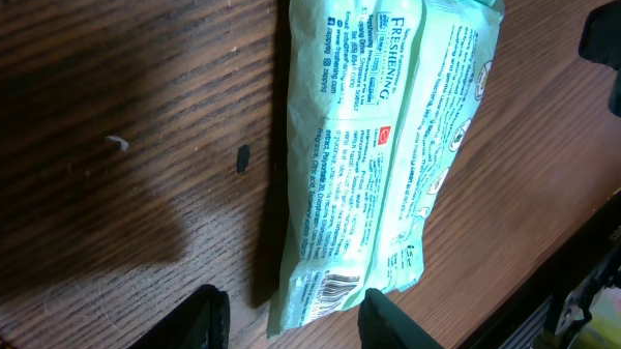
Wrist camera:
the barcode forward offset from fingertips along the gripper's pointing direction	0.016 m
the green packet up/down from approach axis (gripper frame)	0.065 m up
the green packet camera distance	0.084 m
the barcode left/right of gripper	Right
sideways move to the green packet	0.027 m to the right
